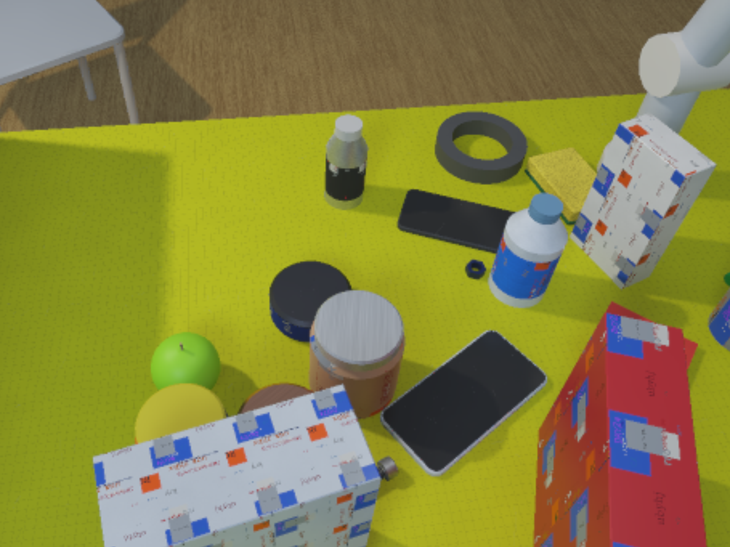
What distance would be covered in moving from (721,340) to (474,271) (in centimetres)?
25.3

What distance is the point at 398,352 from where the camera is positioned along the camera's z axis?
2.042 ft

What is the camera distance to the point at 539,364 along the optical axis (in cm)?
72.4

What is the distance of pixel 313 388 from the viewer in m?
0.664

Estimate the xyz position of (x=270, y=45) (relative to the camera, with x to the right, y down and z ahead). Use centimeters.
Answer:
(-35.9, -86.8, 262.6)

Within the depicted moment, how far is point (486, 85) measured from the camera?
2552 mm

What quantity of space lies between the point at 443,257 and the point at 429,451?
9.37 inches

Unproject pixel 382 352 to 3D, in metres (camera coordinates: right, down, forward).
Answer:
(0.014, 0.066, 0.602)

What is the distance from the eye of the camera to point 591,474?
1.605ft

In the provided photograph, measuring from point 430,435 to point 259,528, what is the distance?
10.94 inches

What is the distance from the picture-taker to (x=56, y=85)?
94.18 inches

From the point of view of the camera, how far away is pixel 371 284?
0.771 meters

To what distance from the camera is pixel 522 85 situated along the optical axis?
2565 mm

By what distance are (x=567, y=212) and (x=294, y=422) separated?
521 mm

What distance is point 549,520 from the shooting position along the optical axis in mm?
574

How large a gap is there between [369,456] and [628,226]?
450 millimetres

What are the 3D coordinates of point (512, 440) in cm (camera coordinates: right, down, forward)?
(13.5, 15.3, 67.1)
